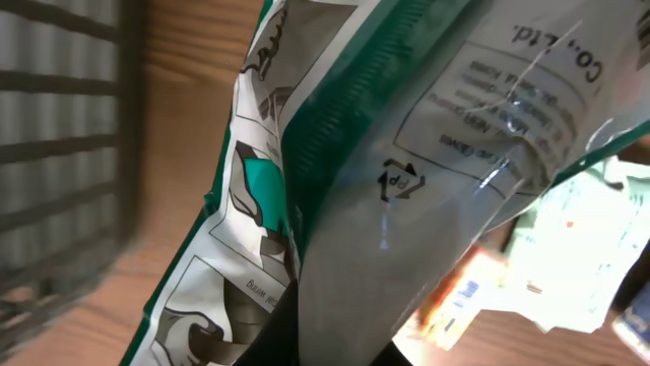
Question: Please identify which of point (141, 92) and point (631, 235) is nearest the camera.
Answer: Point (631, 235).

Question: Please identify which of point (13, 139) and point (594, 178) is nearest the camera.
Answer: Point (13, 139).

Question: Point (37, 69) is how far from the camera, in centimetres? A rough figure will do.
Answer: 17 cm.

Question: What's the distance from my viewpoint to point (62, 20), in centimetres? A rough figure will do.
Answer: It's roughly 18 cm from the lens.

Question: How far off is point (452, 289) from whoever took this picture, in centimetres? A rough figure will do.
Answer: The camera is 21 cm from point (452, 289).

